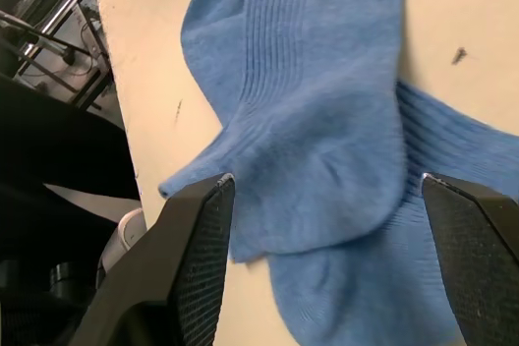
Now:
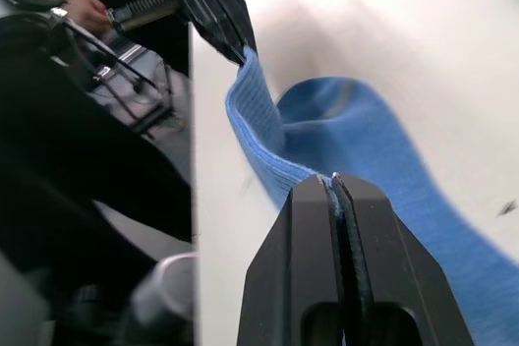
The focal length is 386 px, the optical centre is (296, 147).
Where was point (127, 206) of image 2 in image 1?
[85, 181]
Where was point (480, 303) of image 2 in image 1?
[436, 168]
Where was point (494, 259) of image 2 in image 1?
[445, 119]
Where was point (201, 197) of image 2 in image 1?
[132, 139]
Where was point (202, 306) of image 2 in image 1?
hidden
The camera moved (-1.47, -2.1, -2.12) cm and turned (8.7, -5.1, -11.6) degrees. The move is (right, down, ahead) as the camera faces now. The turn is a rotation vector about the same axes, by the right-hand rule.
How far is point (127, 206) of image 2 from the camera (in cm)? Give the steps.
Same point in image 1: (85, 181)
Lens distortion: small
Corrected for the turn = (85, 181) rotated by (-8.7, 5.1, 11.6) degrees = (116, 199)
Parallax in x = 116 - 127 = -11 px
Pixels from centre = 116 - 296 = -180 px
Depth = (focal length * move right - pixels from centre * move ahead) / parallax = (386 * (-1.47) - (-180) * (-2.12)) / (-11) = (-567.42 - 381.6) / (-11) = -949.02 / (-11) = 86.3 cm
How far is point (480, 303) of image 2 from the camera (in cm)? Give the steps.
Same point in image 1: (436, 168)
Lens distortion: small
Corrected for the turn = (436, 168) rotated by (-8.7, 5.1, 11.6) degrees = (467, 263)
Parallax in y = 263 - 303 = -40 px
Pixels from centre = 263 - 147 = 116 px
Depth = (focal length * move down - pixels from centre * move ahead) / parallax = (386 * (-2.1) - 116 * (-2.12)) / (-40) = (-810.6 - (-245.92)) / (-40) = -564.68 / (-40) = 14.1 cm
